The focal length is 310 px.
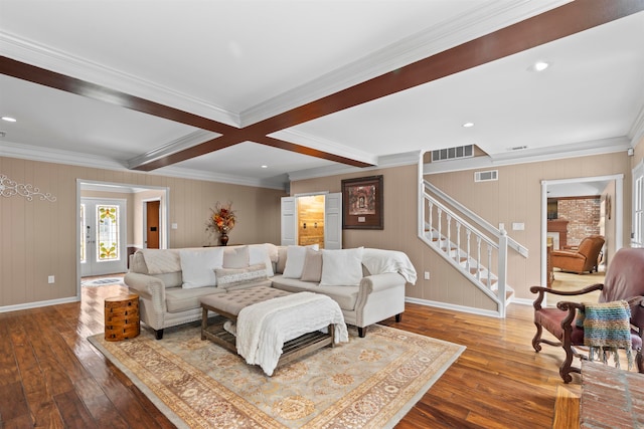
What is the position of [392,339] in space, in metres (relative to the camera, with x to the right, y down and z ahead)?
(0.79, 1.39, 3.41)

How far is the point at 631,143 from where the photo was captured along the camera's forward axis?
4.05 m

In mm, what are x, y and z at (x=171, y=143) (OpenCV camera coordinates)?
(-2202, -1046, 4488)

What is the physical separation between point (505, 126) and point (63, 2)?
4.12m

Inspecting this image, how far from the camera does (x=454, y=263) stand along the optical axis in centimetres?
465

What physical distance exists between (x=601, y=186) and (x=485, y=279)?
5.74 metres

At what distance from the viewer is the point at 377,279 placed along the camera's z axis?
140 inches

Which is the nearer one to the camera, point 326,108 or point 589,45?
point 589,45

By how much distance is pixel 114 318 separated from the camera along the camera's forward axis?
3.34 meters

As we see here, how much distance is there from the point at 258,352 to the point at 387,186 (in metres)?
3.70

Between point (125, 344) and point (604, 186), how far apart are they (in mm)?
10072

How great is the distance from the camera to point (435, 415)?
6.85 feet

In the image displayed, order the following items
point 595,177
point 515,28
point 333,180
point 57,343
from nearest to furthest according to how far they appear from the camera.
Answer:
1. point 515,28
2. point 57,343
3. point 595,177
4. point 333,180

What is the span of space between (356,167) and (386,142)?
1.36m

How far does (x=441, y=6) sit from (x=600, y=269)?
963 cm

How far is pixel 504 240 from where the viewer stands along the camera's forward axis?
4230mm

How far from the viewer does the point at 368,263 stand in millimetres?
4273

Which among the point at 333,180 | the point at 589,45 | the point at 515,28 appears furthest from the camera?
the point at 333,180

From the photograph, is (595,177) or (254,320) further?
(595,177)

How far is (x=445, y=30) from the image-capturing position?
73.4 inches

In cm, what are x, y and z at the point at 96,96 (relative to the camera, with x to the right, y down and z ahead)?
(-191, -100, 260)

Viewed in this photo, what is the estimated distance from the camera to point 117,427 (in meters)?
1.95

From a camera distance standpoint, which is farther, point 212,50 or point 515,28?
point 212,50
